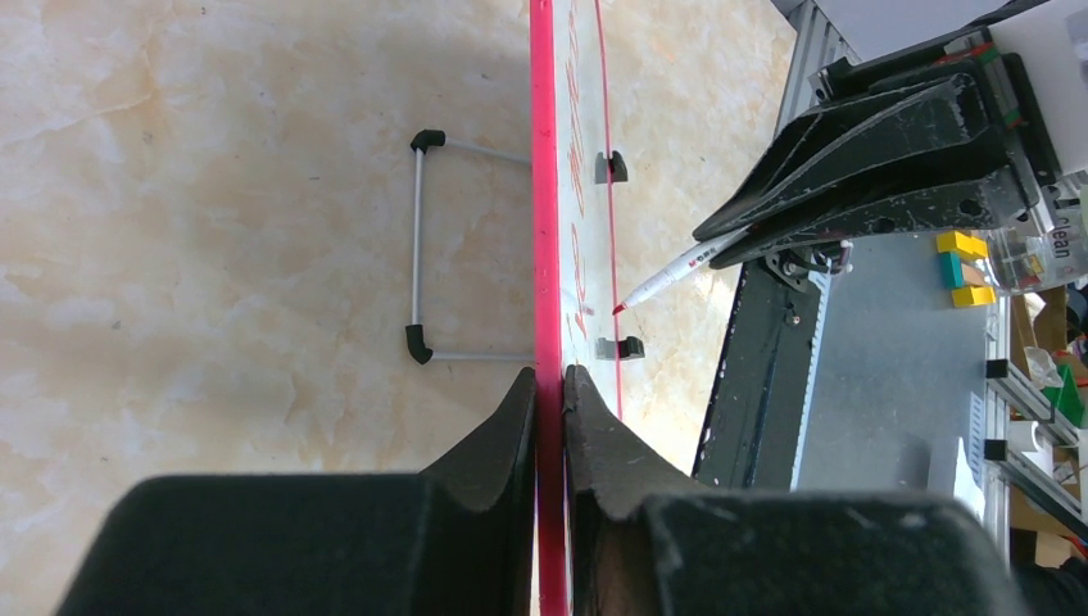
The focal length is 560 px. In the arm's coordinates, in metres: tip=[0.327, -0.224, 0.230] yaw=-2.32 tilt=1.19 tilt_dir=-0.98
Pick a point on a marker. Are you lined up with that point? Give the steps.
Marker: pixel (697, 257)
Where the gripper would land if lowered straight down: (371, 418)
Gap right in the image ≈ 0.115 m
Gap up in the image ≈ 0.074 m
Image right, in the arm's axes = (cos(yaw), sin(yaw)) = (cos(-2.32), sin(-2.32)) = (-0.681, -0.732)
Image up, in the arm's axes = (-sin(yaw), cos(yaw)) = (0.732, -0.681)
Move = gap right · image right + gap up · image up = 0.115 · (-0.681, -0.732) + 0.074 · (0.732, -0.681) = (-0.024, -0.135) m
Target = tip + move = (0.327, -0.224) + (-0.024, -0.135) = (0.303, -0.359) m
Length of the move = √((-0.024)² + (-0.135)²) = 0.137 m
Lined up (within 0.02 m)? 0.137 ≥ 0.02, so no
